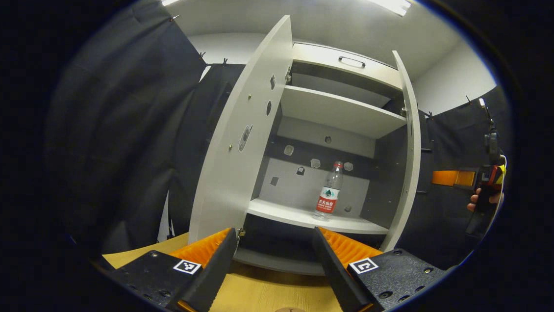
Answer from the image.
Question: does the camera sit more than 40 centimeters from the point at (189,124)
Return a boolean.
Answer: true

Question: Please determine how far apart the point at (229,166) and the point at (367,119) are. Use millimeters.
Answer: The point at (229,166) and the point at (367,119) are 546 millimeters apart.

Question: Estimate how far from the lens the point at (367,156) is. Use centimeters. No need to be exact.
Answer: Seen from the camera, the point at (367,156) lies at a depth of 67 centimeters.

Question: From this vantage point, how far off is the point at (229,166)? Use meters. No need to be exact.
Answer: The point at (229,166) is at a depth of 0.24 meters.

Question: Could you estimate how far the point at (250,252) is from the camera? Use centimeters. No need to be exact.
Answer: The point at (250,252) lies at roughly 44 centimeters from the camera.

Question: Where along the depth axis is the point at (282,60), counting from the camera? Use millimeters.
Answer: Measured from the camera, the point at (282,60) is 353 millimeters away.

